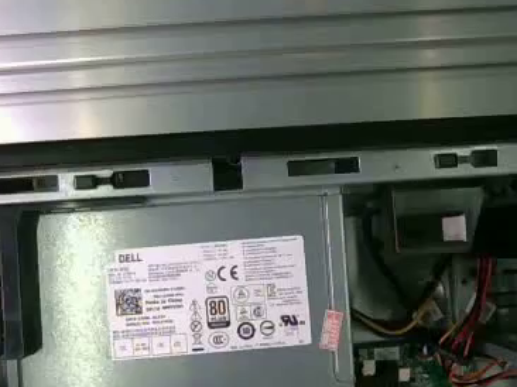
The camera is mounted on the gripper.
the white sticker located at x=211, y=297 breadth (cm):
4.2
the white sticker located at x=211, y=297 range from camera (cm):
21.5
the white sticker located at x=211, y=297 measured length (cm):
7.6
